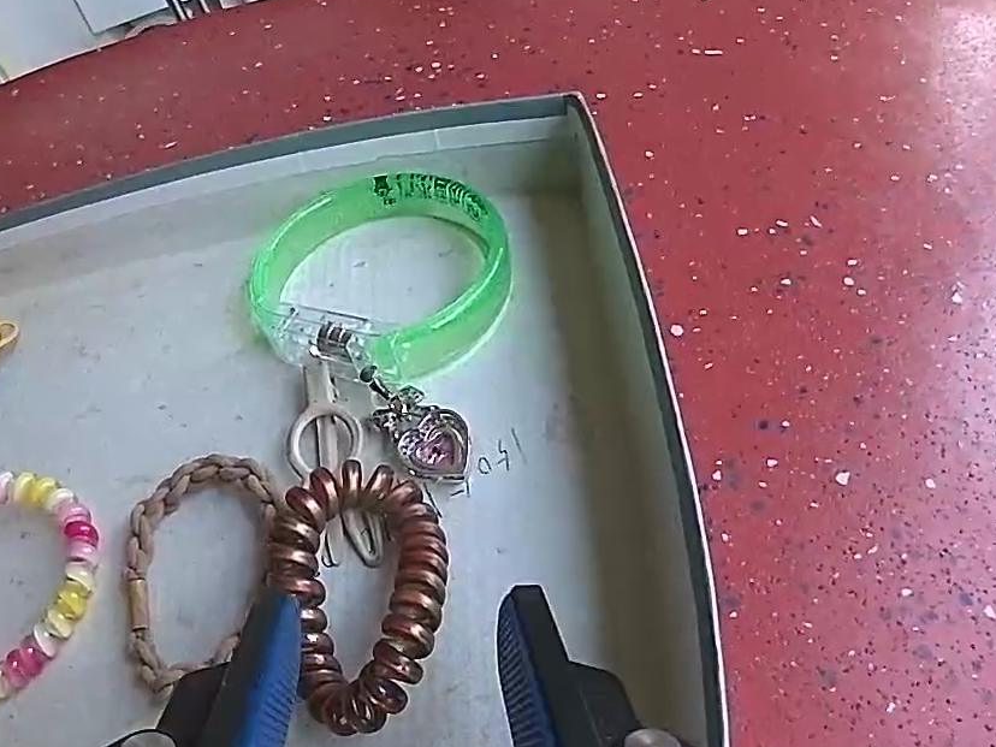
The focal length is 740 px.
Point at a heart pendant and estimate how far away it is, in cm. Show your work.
Location: (437, 446)
Edges: (395, 445), (470, 445)
Size in pixels = 470 - 395 = 75 px
Real size ≈ 1.8 cm
Distance from the camera = focal length × real size / size in pixels = 740 × 1.8 / 75 = 17.8 cm
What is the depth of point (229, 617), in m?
0.170
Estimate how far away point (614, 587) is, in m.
0.153
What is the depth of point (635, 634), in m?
0.146
